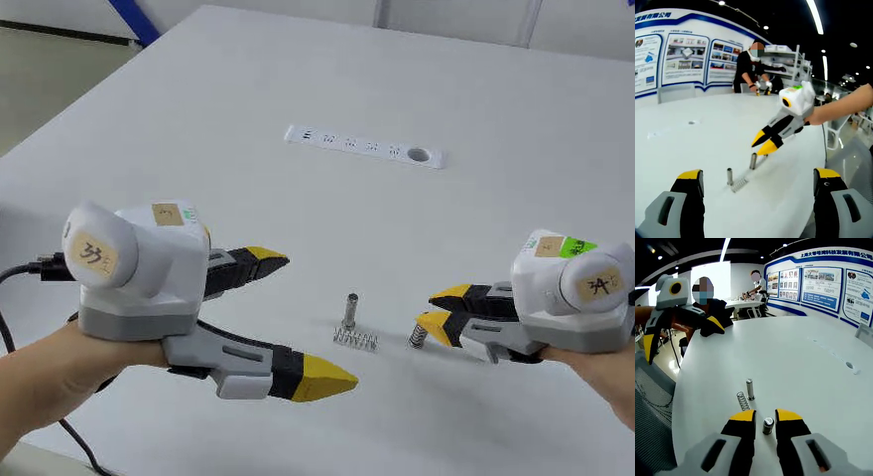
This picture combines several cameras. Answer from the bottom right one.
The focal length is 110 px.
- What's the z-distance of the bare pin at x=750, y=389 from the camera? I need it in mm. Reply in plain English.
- Around 195 mm.
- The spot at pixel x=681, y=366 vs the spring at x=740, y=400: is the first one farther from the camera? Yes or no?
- yes
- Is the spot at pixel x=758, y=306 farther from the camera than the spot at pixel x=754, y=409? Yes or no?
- yes
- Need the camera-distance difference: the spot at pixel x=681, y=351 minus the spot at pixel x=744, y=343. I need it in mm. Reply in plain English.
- About 468 mm further away.
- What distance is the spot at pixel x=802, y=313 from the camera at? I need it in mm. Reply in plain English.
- I'd estimate 2470 mm.
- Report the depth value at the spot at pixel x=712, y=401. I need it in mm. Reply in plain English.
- It's roughly 212 mm from the lens.
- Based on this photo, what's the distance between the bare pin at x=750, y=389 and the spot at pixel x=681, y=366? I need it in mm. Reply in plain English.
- Best guess: 296 mm.
